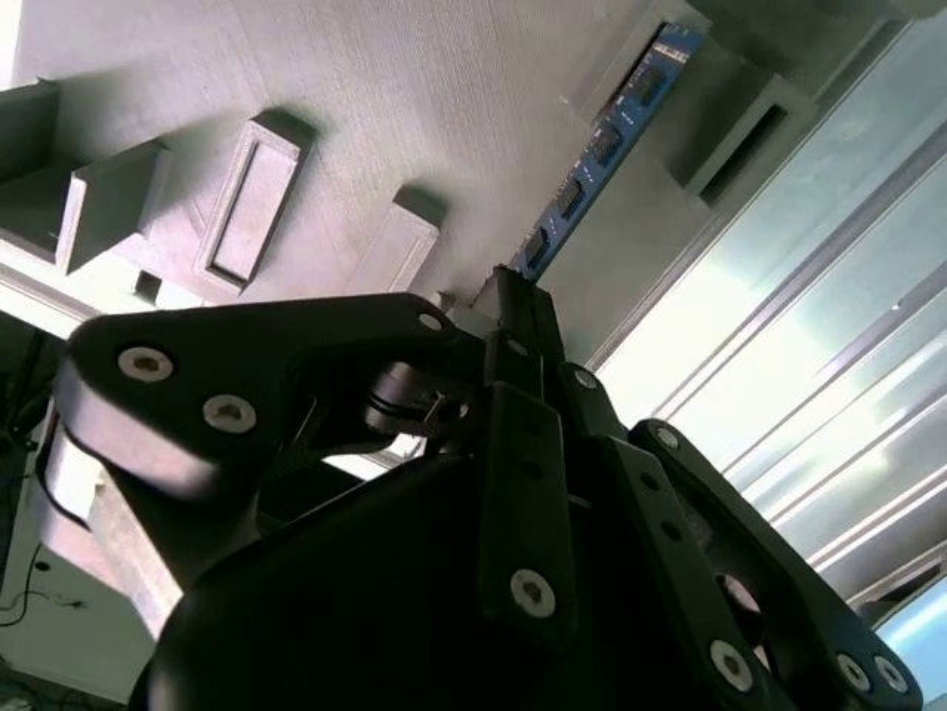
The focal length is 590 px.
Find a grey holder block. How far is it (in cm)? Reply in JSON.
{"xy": [274, 144], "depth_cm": 17.1}
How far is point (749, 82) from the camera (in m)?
0.15
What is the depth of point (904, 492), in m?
0.25
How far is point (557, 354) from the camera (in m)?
0.14
